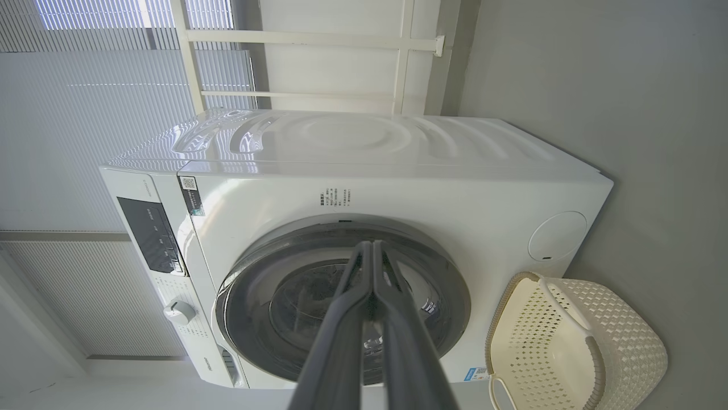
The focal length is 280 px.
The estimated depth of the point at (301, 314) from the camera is 571 millimeters.
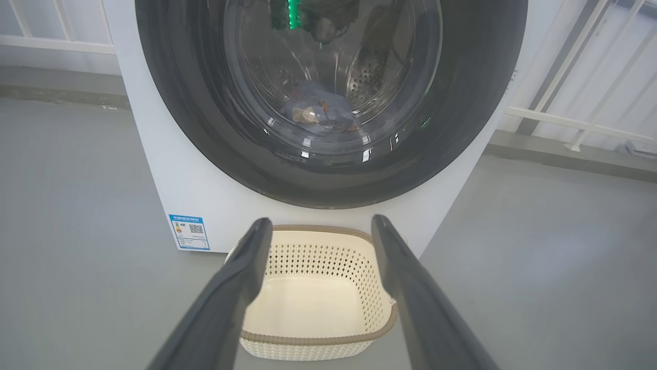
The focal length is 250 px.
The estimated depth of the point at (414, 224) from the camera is 540 millimeters.
